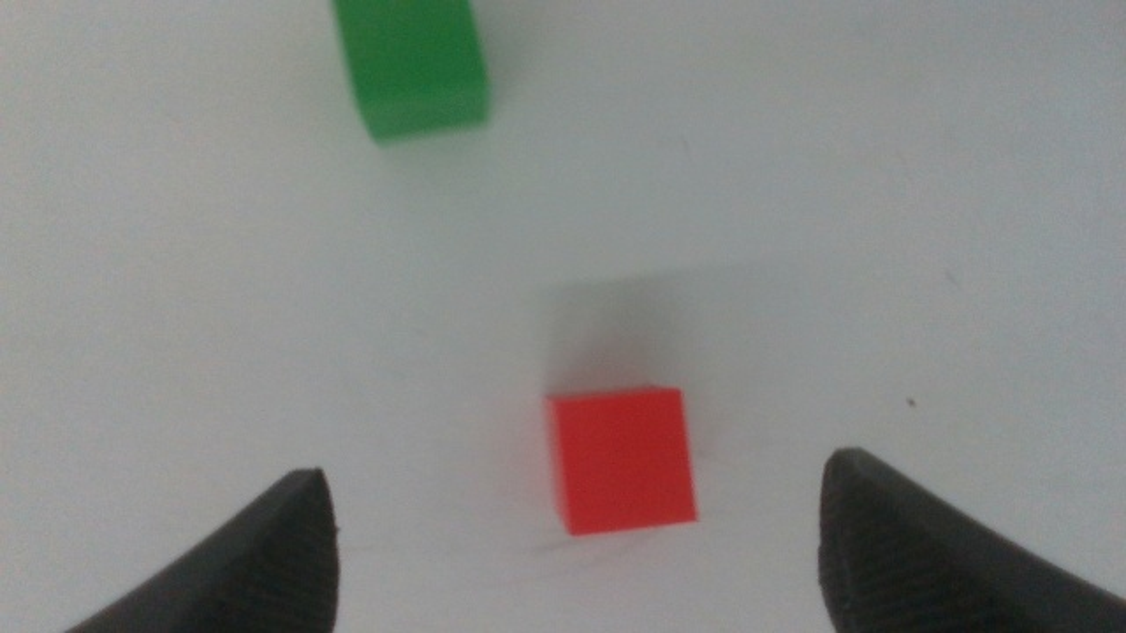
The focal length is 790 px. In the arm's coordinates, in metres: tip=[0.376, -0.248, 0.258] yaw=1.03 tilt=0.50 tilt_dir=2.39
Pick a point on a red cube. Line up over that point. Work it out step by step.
Red cube: at (620, 433)
Going straight down, the gripper lands at: (524, 443)
Offset right in the picture ≈ 0.028 m
Offset up in the picture ≈ 0.005 m
Picture right, in the arm's axes = (cos(yaw), sin(yaw)) = (cos(1.03), sin(1.03)) = (0.515, 0.857)
Picture up, in the arm's axes = (-sin(yaw), cos(yaw)) = (-0.857, 0.515)
Move = offset right × picture right + offset up × picture up = 0.028 × (0.515, 0.857) + 0.005 × (-0.857, 0.515) = (0.010, 0.027) m
Target = tip + move = (0.376, -0.248) + (0.010, 0.027) = (0.386, -0.221) m
Length of the move = √(0.010² + 0.027²) = 0.029 m
Lined up already (within 0.02 m)? 0.029 ≥ 0.02, so no
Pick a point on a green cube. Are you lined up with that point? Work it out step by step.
Green cube: at (412, 50)
Going straight down, the gripper lands at: (524, 443)
Offset right in the picture ≈ -0.037 m
Offset up in the picture ≈ 0.145 m
Picture right, in the arm's axes = (cos(yaw), sin(yaw)) = (cos(1.03), sin(1.03)) = (0.515, 0.857)
Picture up, in the arm's axes = (-sin(yaw), cos(yaw)) = (-0.857, 0.515)
Move = offset right × picture right + offset up × picture up = -0.037 × (0.515, 0.857) + 0.145 × (-0.857, 0.515) = (-0.143, 0.043) m
Target = tip + move = (0.376, -0.248) + (-0.143, 0.043) = (0.233, -0.205) m
Length of the move = √((-0.143)² + 0.043²) = 0.149 m
Lined up (within 0.02 m)? 0.149 ≥ 0.02, so no
